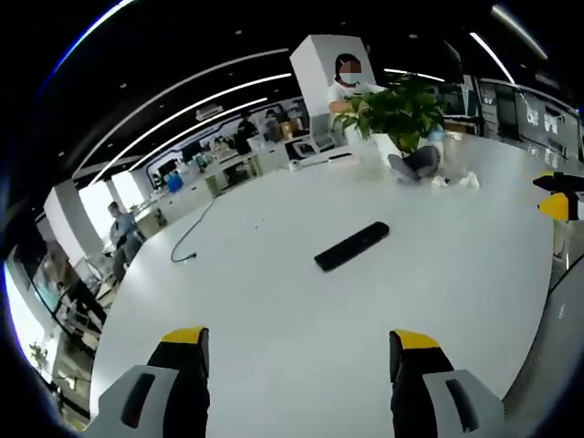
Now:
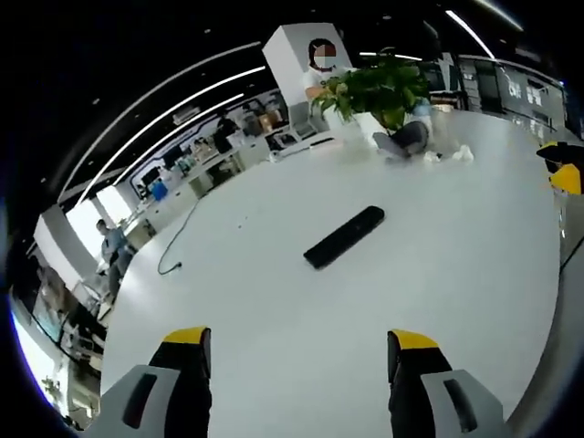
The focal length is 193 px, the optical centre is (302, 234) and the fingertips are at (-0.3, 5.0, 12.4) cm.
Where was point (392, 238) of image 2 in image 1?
[396, 251]
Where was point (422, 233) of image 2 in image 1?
[422, 249]
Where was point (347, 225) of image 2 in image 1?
[355, 237]
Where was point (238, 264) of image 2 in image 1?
[251, 261]
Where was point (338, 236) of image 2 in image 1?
[346, 245]
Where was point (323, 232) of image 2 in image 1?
[333, 240]
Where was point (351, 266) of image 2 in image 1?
[356, 272]
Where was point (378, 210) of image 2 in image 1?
[383, 226]
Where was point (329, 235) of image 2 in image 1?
[339, 243]
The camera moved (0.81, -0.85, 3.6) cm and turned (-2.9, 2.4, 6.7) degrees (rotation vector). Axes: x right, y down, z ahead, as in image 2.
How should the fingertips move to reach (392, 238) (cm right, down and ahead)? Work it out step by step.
In image 1: (396, 251)
Lens distortion: small
With the camera's turn undone = (396, 251) rotated by (2.9, -2.4, -6.7) degrees = (387, 231)
Disparity in y = 231 - 238 = -7 px, too small to triangulate
Estimated depth ~ 26.5 cm
Right of the camera ~ 13.4 cm
Down from the camera ~ 0.6 cm
Offset = (right, down, depth) - fingertips = (13.4, 0.6, 26.5) - (-0.3, 5.0, 12.4) = (13.7, -4.4, 14.1) cm
Between the fingers? no
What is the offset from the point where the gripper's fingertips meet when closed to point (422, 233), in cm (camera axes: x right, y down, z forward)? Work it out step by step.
In image 1: (422, 249)
Lens distortion: too large to triangulate
Estimated depth ~ 24.7 cm
Right of the camera ~ 17.8 cm
Down from the camera ~ -0.2 cm
Offset = (right, down, depth) - fingertips = (17.8, -0.2, 24.7) - (-0.3, 5.0, 12.4) = (18.1, -5.2, 12.3) cm
Between the fingers? no
